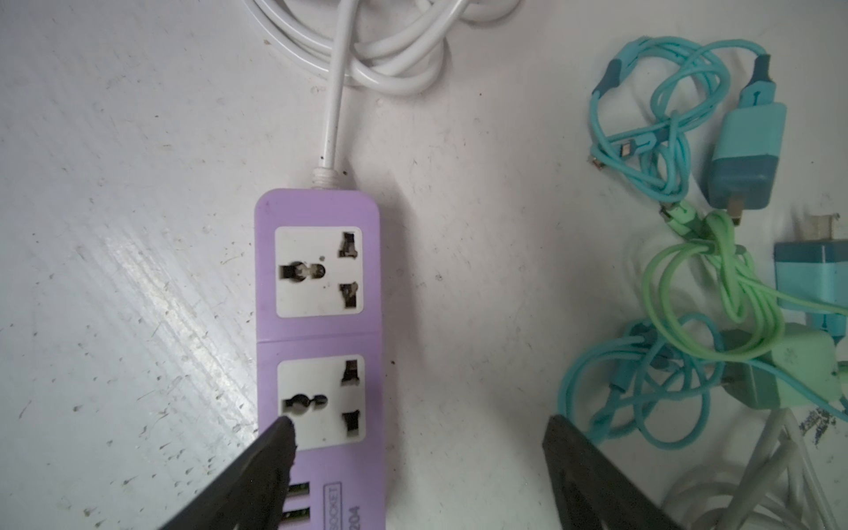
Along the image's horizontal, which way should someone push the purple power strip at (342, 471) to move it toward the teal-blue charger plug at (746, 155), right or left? right
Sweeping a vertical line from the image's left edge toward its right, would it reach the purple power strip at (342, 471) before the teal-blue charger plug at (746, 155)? yes
